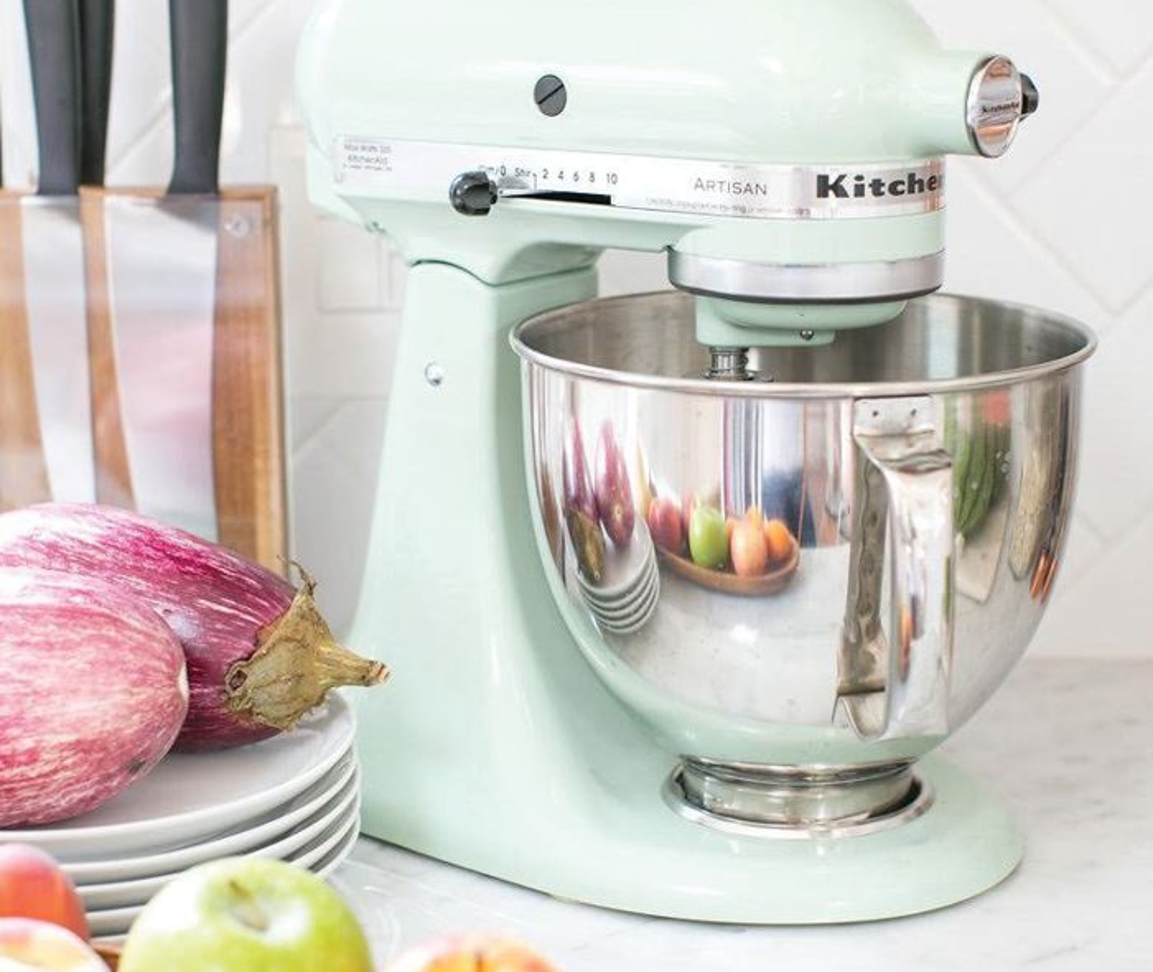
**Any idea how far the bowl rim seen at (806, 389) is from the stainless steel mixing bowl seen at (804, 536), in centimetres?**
About 6.0 cm.

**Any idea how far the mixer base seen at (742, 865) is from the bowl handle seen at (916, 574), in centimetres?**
About 16.3 cm.

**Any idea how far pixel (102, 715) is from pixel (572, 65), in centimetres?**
About 31.9 cm.

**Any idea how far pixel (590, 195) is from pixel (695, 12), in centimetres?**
About 9.3 cm.

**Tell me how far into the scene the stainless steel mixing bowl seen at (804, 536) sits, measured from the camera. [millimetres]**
Close to 1252 mm.

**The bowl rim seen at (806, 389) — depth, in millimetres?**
Approximately 1231 mm.

